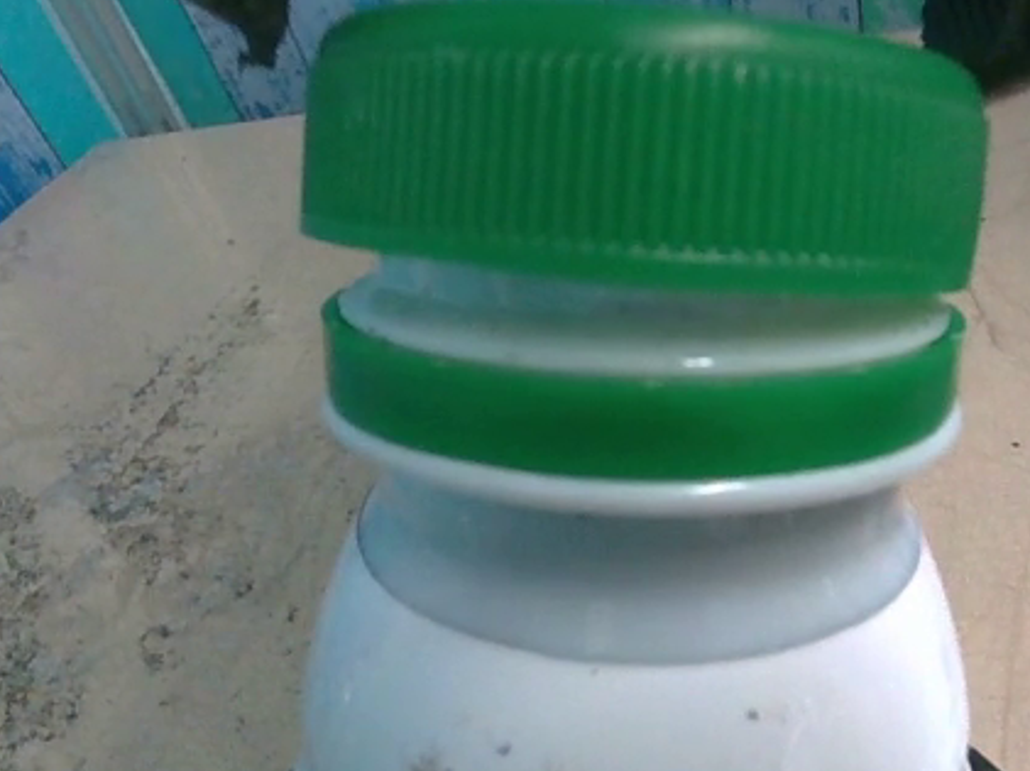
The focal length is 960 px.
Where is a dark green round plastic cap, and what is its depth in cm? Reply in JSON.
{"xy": [620, 143], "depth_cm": 4.1}
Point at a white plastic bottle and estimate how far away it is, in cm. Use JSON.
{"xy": [632, 767], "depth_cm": 4.7}
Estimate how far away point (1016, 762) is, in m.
0.221
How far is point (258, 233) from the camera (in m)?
0.533
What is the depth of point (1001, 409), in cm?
30.7
